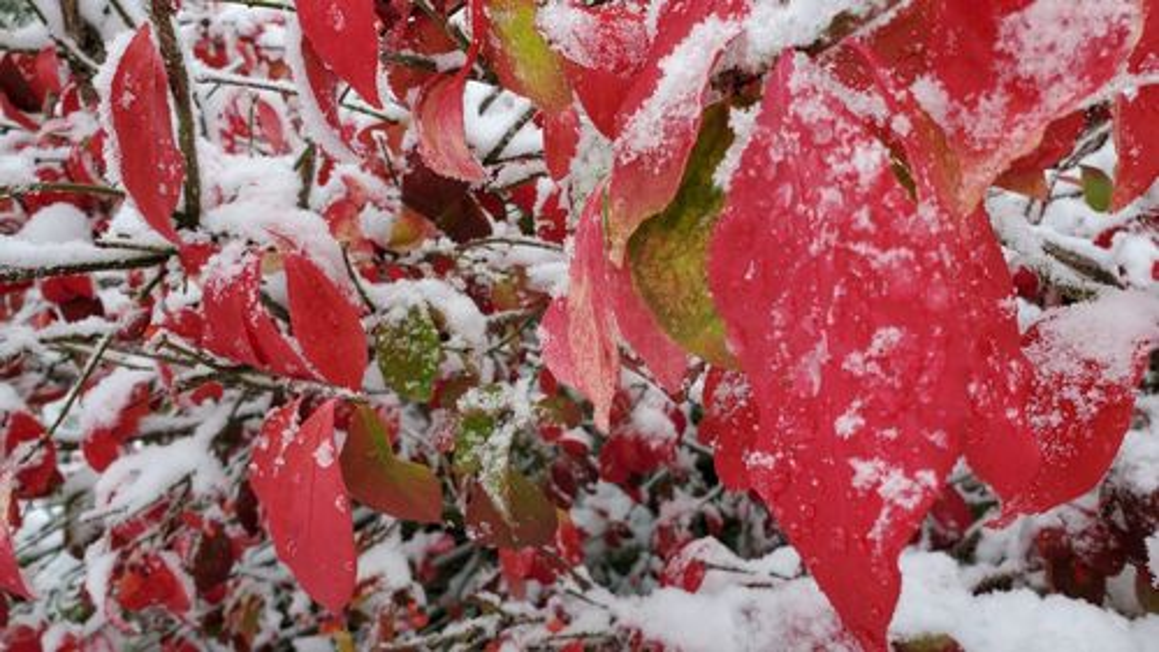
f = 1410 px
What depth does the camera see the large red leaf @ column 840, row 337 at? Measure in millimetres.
114 mm
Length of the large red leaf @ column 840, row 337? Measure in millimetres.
48 mm
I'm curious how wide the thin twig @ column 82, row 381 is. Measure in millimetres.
2 mm
